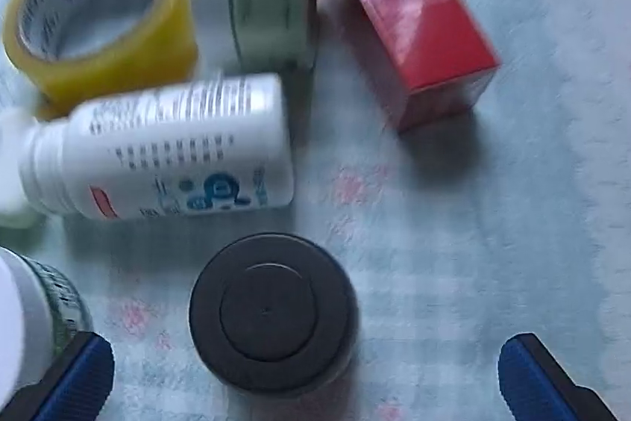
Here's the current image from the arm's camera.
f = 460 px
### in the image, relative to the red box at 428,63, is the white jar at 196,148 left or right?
Left

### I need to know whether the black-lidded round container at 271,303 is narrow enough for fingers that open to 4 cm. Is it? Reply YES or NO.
NO

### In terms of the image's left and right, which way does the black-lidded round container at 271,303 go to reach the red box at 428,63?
Right

